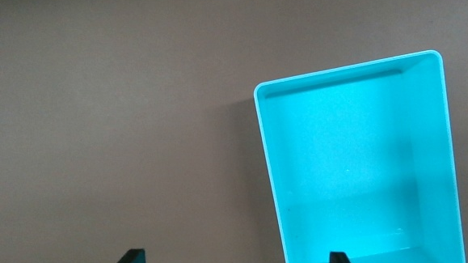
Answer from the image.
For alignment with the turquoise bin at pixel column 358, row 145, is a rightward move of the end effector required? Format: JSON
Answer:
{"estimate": true}
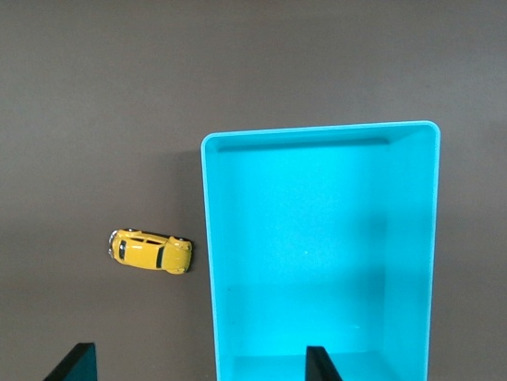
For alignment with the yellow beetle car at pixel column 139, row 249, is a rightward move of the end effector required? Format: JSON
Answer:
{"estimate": false}
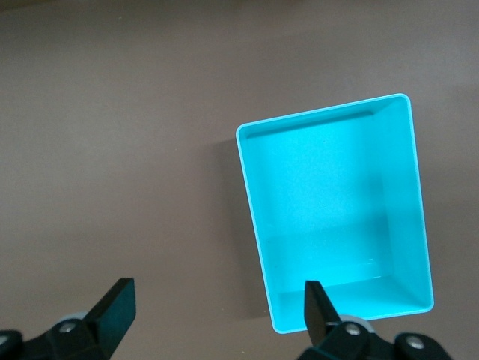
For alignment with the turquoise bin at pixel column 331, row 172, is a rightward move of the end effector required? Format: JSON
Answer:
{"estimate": true}
